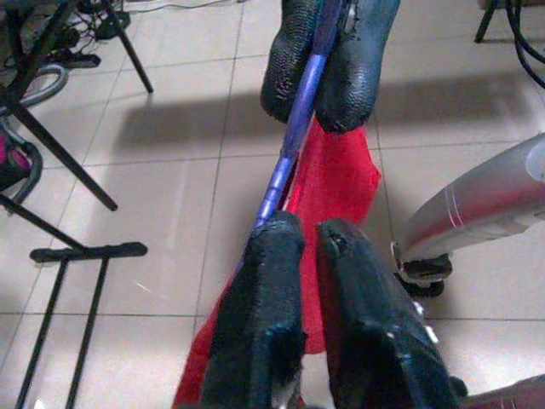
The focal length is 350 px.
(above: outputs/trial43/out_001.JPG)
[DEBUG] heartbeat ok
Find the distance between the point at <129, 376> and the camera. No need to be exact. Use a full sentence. The distance between the lens and the point at <129, 376> is 33 inches.
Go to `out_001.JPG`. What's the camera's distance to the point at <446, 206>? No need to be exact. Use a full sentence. The estimated depth of the point at <446, 206> from the camera is 19 inches.
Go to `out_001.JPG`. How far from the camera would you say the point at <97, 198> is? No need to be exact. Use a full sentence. The distance from the camera to the point at <97, 198> comes out to 44 inches.
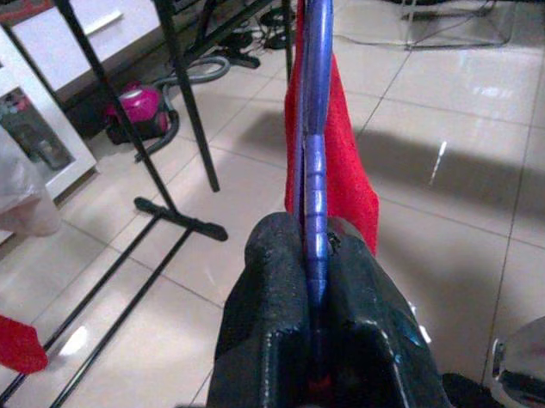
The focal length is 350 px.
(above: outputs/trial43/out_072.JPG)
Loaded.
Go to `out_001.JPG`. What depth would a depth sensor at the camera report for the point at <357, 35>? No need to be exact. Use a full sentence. The camera sees the point at <357, 35> at a depth of 4 inches.
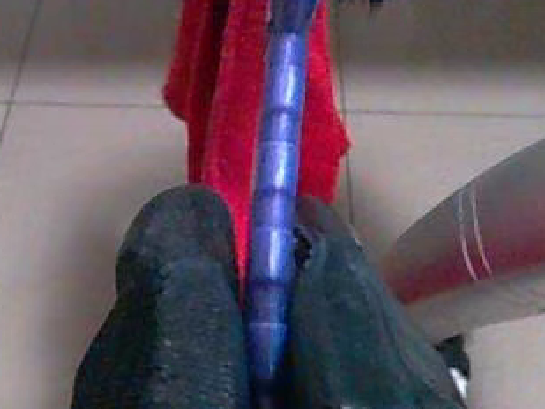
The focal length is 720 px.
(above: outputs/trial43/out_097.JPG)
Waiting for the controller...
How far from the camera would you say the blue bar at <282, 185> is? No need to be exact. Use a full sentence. The z-distance from the camera to the blue bar at <282, 185> is 3 inches.
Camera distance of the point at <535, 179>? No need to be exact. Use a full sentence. From where the picture was taken, the point at <535, 179> is about 17 inches away.
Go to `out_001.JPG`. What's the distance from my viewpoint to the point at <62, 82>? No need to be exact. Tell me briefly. The point at <62, 82> sits 57 inches from the camera.
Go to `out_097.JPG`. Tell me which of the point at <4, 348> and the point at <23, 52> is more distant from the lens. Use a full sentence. Of the pair the point at <4, 348> and the point at <23, 52>, the one farther out is the point at <23, 52>.
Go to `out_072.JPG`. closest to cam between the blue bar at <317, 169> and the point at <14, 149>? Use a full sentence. In the comparison between the blue bar at <317, 169> and the point at <14, 149>, the closer to the camera is the blue bar at <317, 169>.
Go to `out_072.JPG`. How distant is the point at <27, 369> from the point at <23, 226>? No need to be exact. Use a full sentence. The actual distance between the point at <23, 226> and the point at <27, 369> is close to 11 inches.
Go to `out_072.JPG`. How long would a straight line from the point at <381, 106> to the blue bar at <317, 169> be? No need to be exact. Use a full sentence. The 3D distance between the point at <381, 106> and the blue bar at <317, 169> comes to 54 inches.
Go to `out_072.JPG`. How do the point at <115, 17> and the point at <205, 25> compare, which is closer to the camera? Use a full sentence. Of the point at <115, 17> and the point at <205, 25>, nearest the camera position is the point at <205, 25>.
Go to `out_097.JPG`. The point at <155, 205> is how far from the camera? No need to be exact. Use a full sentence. In camera coordinates, the point at <155, 205> has a depth of 3 inches.
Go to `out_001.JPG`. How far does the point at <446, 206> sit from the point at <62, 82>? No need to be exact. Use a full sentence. The straight-line distance between the point at <62, 82> and the point at <446, 206> is 62 inches.
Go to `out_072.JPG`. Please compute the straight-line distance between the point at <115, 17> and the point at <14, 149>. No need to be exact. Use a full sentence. A string stretched from the point at <115, 17> to the point at <14, 149> would measure 32 inches.
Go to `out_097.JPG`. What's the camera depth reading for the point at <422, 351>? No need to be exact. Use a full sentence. The camera sees the point at <422, 351> at a depth of 3 inches.
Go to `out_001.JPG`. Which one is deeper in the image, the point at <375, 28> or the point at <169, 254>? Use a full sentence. When the point at <169, 254> and the point at <375, 28> are compared by camera distance, the farther is the point at <169, 254>.
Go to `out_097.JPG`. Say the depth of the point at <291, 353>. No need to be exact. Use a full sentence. The distance between the lens and the point at <291, 353> is 3 inches.
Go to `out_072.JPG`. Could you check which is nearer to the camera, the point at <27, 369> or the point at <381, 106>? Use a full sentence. Between the point at <27, 369> and the point at <381, 106>, the one closer to the camera is the point at <27, 369>.
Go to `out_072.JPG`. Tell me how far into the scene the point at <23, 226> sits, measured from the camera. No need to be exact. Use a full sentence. The camera is separated from the point at <23, 226> by 26 inches.
